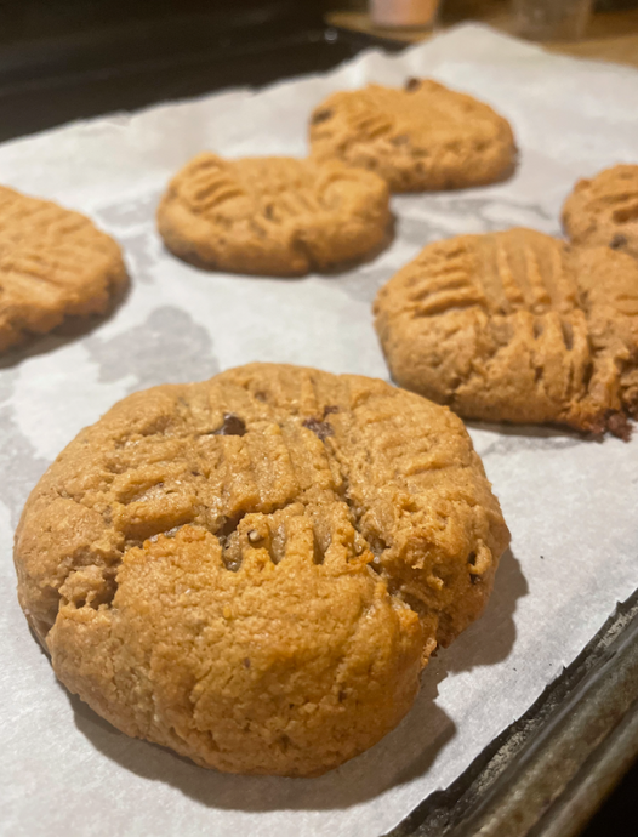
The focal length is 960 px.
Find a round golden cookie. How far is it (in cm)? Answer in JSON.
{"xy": [258, 564], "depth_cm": 13.8}
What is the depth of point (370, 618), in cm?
13.6
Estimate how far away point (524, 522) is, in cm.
17.1
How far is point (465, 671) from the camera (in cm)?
14.9
